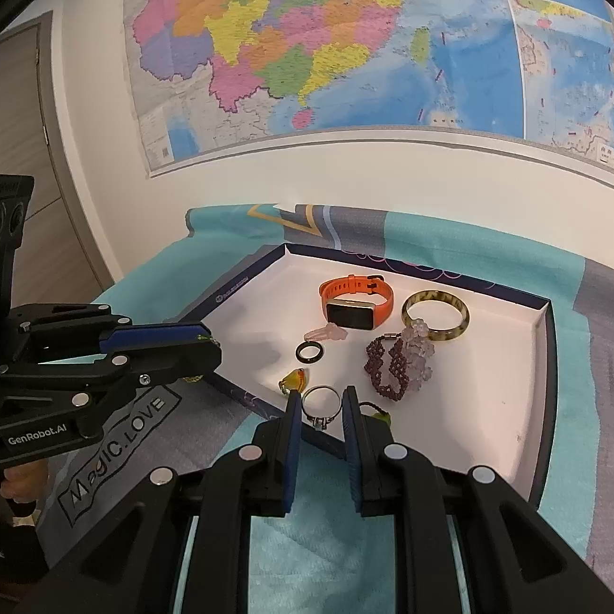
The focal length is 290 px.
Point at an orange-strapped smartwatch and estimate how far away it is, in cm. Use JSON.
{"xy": [348, 314], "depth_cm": 24.1}
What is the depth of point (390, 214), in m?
0.337
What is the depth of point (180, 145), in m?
0.462
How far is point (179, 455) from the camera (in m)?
0.178
